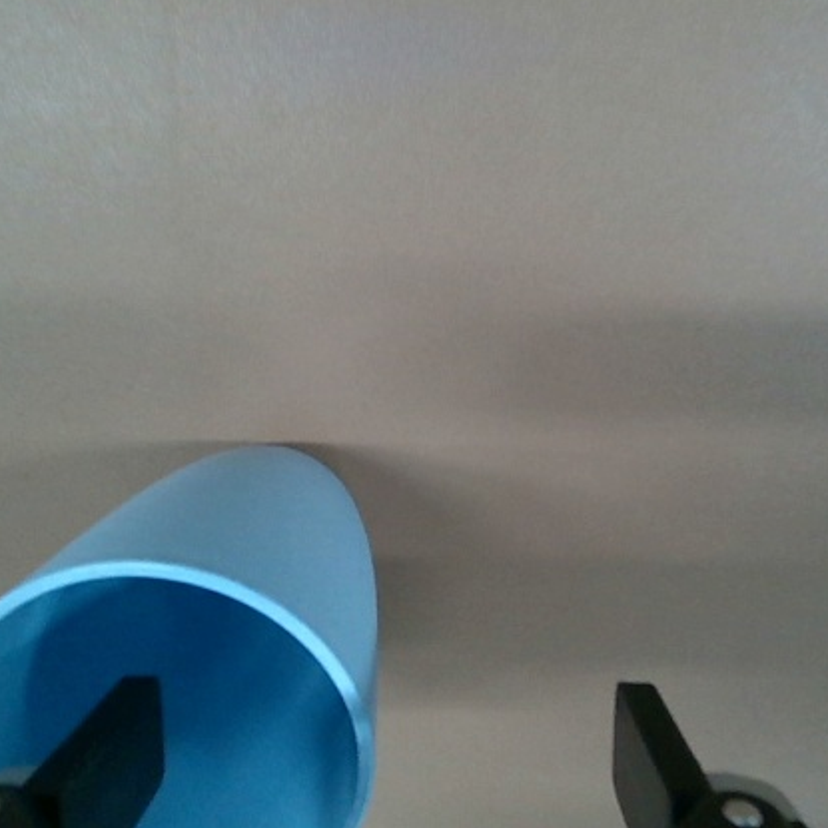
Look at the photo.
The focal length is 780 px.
Q: I want to point straight at the cup at column 252, row 535. In my camera view, up or down?
A: up
Q: I'm aiming for the cup at column 252, row 535: left or right from here?
A: left
Q: Depth reading at the cup at column 252, row 535? (Unit: centimetres)
A: 15.0
